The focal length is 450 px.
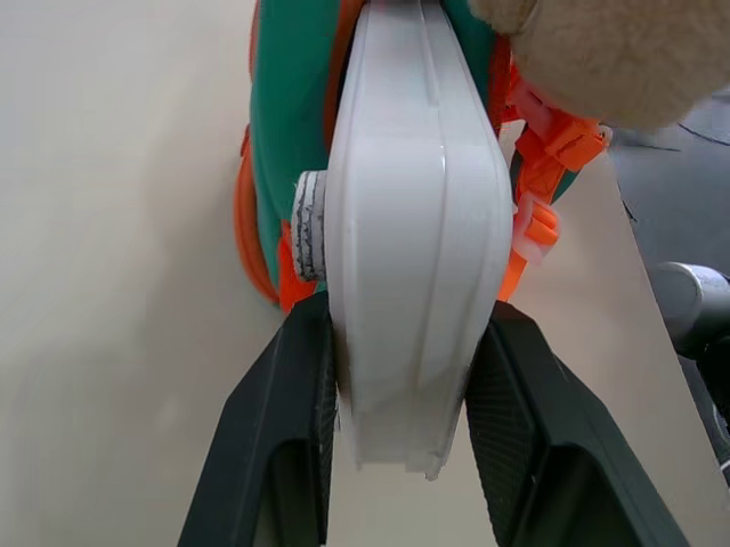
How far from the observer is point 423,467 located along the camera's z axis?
99 mm

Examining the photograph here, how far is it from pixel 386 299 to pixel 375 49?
5.4cm

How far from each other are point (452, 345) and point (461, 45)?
6.9cm

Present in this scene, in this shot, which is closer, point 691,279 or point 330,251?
point 330,251

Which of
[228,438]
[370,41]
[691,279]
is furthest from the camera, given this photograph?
[691,279]

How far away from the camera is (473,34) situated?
0.321 ft

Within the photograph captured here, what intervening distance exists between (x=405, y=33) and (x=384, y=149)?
0.044 m

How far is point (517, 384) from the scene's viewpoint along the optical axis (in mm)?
64

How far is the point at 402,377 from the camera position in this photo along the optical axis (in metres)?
0.076

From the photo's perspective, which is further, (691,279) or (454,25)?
(691,279)

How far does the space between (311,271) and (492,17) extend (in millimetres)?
61

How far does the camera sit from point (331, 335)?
73mm

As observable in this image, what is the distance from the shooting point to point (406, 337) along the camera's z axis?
7.0cm

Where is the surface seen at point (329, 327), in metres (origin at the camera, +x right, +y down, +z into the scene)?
(-0.006, 0.008, 0.074)

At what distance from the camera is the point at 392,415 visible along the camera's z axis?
0.083m

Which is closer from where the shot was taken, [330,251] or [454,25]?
[330,251]

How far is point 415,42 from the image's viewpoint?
0.092 metres

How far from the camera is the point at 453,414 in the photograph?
8.5 cm

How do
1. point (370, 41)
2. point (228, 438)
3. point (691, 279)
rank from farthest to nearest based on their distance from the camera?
point (691, 279) > point (370, 41) > point (228, 438)

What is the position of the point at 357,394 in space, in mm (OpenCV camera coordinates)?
(-1, 21, 80)

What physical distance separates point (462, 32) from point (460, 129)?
0.042m

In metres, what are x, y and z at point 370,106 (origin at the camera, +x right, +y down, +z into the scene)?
(0.001, -0.028, 0.074)
